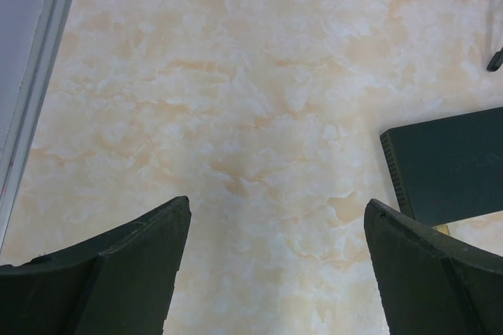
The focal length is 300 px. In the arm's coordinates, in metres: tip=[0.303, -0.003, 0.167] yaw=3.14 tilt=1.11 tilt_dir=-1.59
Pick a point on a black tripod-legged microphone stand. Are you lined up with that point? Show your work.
Black tripod-legged microphone stand: pixel (492, 65)
Where the gripper would land, going straight down: (268, 224)
Offset right in the picture ≈ 0.244 m
Offset up in the picture ≈ 0.171 m
Picture right, in the arm's axes = (cos(yaw), sin(yaw)) = (cos(3.14), sin(3.14)) = (-1.000, 0.002)
Picture up, in the arm's axes = (-sin(yaw), cos(yaw)) = (-0.002, -1.000)
Move = offset right × picture right + offset up × picture up = 0.244 × (-1.000, 0.002) + 0.171 × (-0.002, -1.000) = (-0.244, -0.171) m
Target = tip + move = (0.303, -0.003) + (-0.244, -0.171) = (0.059, -0.174) m
Distance to move = √((-0.244)² + (-0.171)²) = 0.298 m
Lined up (within 0.02 m)? 0.298 ≥ 0.02, so no
